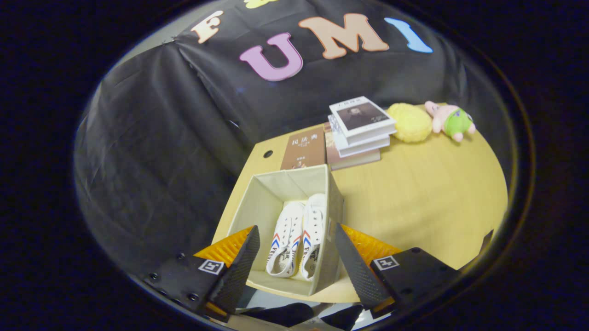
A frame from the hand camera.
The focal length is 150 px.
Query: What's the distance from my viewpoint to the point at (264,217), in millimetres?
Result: Somewhere near 382 mm.
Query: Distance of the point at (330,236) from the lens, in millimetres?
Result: The point at (330,236) sits about 220 mm away.
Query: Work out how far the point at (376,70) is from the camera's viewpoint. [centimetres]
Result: The camera is 51.7 cm from the point at (376,70).
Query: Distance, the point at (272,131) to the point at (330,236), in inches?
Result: Estimated: 37.1 in.
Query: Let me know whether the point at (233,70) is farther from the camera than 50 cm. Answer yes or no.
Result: Yes
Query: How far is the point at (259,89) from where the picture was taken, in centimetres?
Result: Approximately 76.9 cm.
